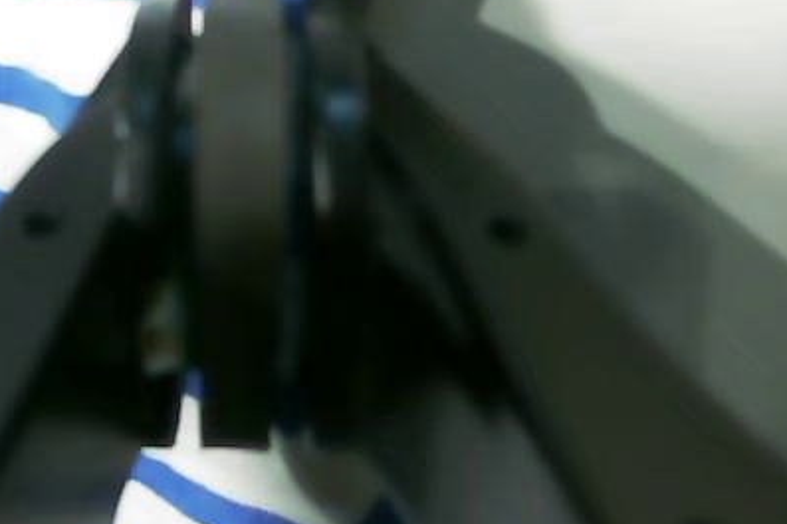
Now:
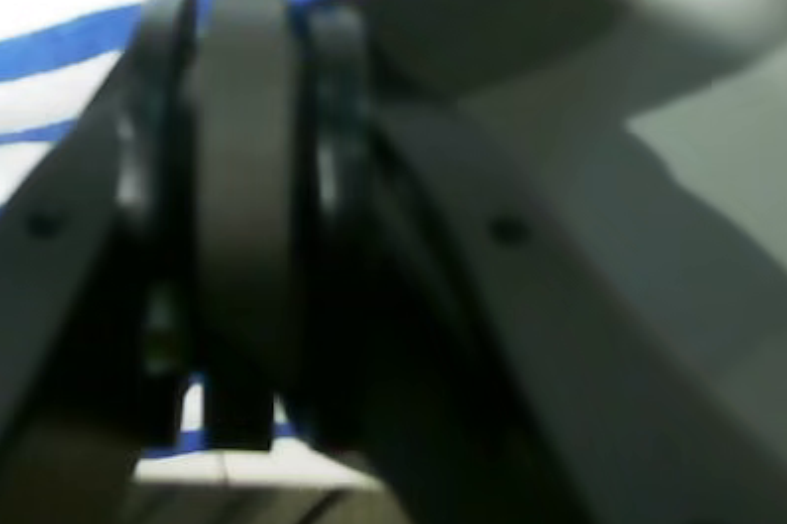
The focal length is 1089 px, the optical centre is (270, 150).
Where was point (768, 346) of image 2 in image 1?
out of view
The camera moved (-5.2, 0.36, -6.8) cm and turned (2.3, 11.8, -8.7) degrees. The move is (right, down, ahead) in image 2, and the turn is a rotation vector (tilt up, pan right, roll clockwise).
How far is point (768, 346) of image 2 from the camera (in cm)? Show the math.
Same point in image 1: out of view, so can't triangulate
Depth: about 17.3 cm
